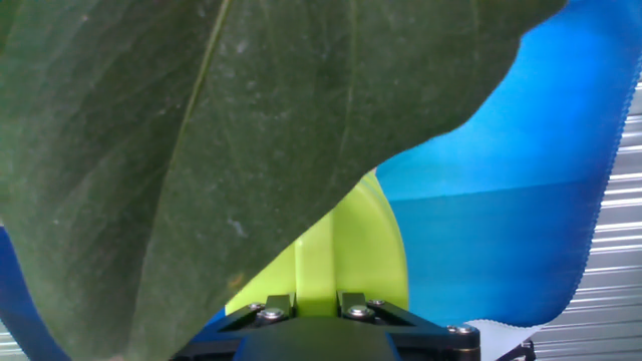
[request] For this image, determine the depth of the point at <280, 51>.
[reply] 9.1 cm
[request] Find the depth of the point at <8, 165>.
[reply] 8.8 cm
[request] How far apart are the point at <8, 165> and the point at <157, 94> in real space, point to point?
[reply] 3.1 cm
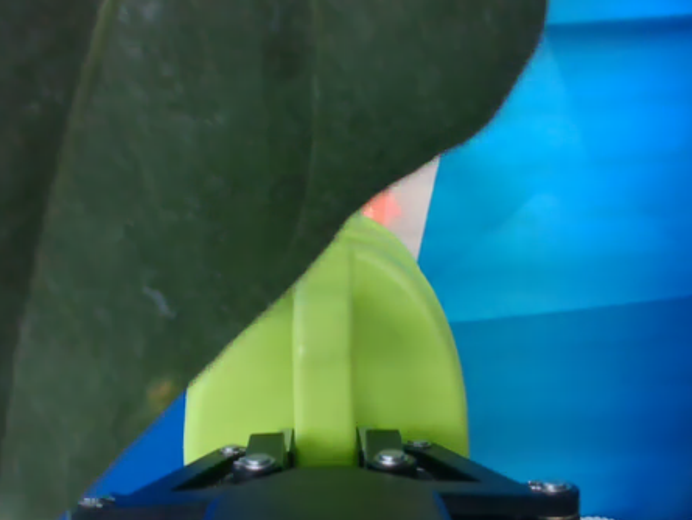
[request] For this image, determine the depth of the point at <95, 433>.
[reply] 13.4 cm
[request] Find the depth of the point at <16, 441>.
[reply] 12.9 cm
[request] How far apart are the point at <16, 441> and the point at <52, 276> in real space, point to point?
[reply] 3.5 cm
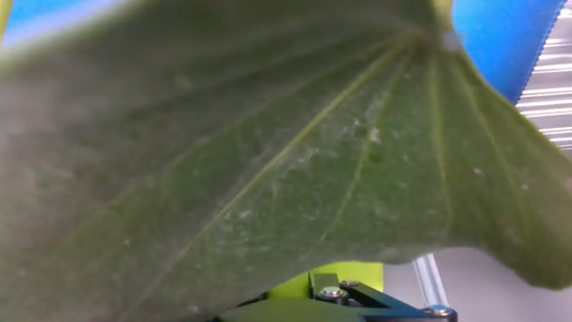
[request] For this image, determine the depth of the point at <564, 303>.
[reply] 91.3 cm
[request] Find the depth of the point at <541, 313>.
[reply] 90.3 cm
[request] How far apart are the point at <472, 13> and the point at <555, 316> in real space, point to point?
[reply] 69.3 cm
